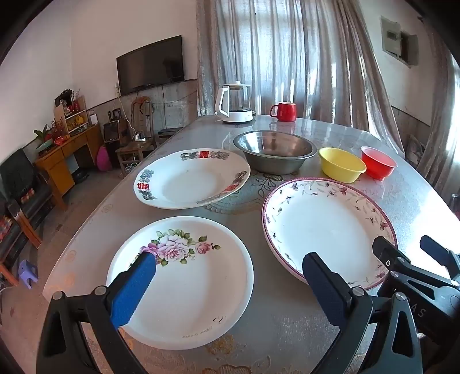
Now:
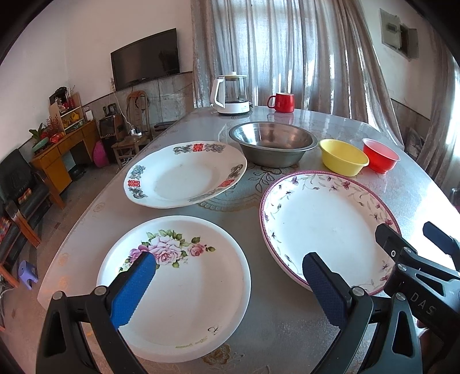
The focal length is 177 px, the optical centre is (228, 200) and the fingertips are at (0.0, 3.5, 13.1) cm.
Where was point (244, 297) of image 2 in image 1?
[247, 291]
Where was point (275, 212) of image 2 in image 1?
[276, 215]
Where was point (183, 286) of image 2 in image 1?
[190, 281]
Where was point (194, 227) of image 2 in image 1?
[201, 227]
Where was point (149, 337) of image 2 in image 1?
[155, 328]
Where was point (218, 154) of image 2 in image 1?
[223, 161]
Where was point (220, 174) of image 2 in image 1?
[225, 179]
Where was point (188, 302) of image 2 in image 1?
[194, 295]
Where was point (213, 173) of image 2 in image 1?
[218, 179]
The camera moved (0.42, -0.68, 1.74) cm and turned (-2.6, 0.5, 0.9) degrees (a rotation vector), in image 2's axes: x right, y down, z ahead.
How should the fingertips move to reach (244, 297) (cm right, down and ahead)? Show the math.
Same point in image 1: (247, 291)
Lens distortion: too large to triangulate
Depth by eye ≈ 12.5 cm
Right of the camera ≈ 1.3 cm
Down from the camera ≈ 7.6 cm
From the fingertips = (right, down, depth) - fingertips = (1.3, 7.6, 12.5) - (0.0, 3.5, 13.1) = (1.3, 4.1, -0.6) cm
Between the fingers? no
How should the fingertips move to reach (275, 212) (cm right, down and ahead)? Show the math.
Same point in image 1: (276, 215)
Lens distortion: small
With the camera's turn undone = (276, 215) rotated by (2.6, -0.5, -0.9) degrees = (274, 206)
Disparity in y = 206 - 212 = -6 px, too small to triangulate
Depth by eye ≈ 22.1 cm
Right of the camera ≈ 6.0 cm
Down from the camera ≈ 1.4 cm
From the fingertips = (right, down, depth) - fingertips = (6.0, 1.4, 22.1) - (0.0, 3.5, 13.1) = (6.0, -2.1, 9.0) cm
Between the fingers? no
